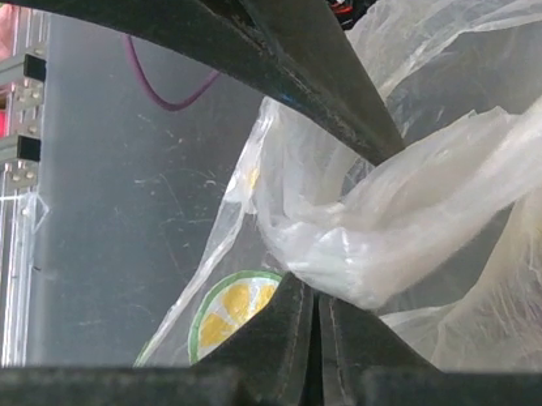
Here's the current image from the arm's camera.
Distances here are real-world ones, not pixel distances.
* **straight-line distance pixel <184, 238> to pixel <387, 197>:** 46.8 centimeters
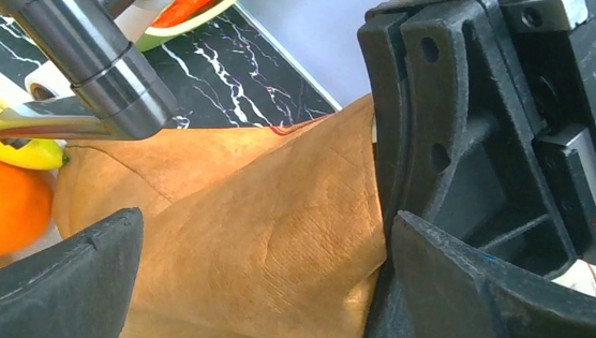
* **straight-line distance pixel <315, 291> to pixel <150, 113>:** 8.9 centimeters
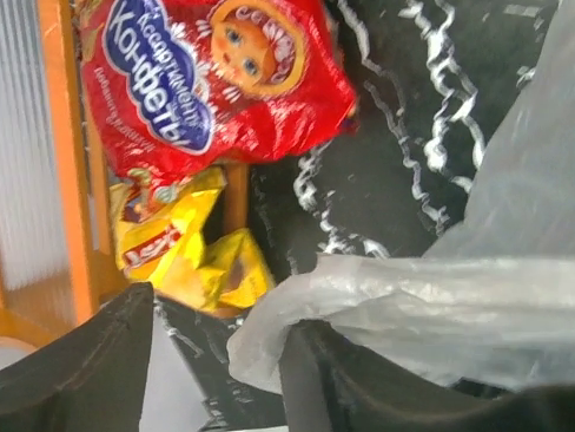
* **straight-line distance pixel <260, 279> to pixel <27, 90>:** 23.9 centimeters
